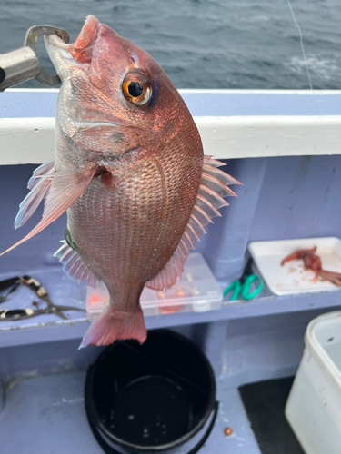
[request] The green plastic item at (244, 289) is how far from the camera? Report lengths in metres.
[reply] 0.892 metres.
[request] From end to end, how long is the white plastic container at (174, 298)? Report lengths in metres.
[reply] 0.236 metres.
